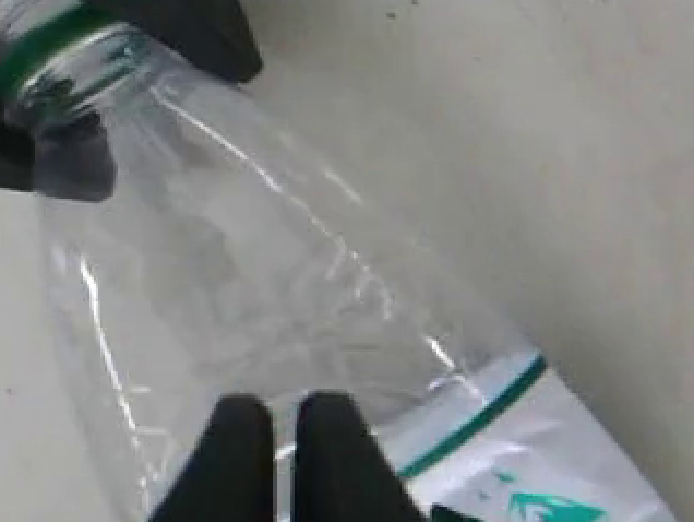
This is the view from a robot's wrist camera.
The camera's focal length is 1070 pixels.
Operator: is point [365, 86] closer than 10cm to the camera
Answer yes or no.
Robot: No
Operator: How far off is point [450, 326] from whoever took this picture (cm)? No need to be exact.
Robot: 20cm
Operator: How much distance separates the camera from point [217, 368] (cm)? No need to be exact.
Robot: 21cm
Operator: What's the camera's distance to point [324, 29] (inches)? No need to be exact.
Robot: 8in
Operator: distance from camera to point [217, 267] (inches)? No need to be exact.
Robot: 8in
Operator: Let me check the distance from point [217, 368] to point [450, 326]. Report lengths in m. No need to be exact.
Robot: 0.05m
